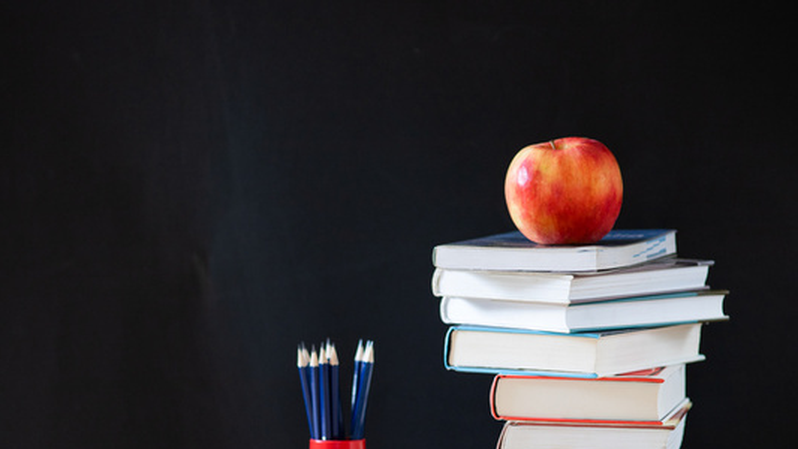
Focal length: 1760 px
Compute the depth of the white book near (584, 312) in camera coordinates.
About 1.18 meters.

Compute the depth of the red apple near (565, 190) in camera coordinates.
About 1.20 meters.

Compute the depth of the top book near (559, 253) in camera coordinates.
About 1.18 meters.

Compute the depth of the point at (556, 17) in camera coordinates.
About 1.36 meters.

